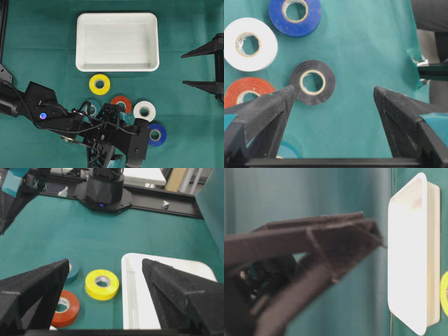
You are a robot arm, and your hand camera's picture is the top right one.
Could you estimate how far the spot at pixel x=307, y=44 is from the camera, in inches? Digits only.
13.8
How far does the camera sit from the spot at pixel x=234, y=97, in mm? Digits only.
323
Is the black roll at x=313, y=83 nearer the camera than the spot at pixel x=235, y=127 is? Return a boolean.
false
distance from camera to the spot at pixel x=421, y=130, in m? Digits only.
0.095
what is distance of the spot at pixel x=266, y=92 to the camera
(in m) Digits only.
0.326
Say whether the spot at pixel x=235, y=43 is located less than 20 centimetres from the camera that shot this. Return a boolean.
false
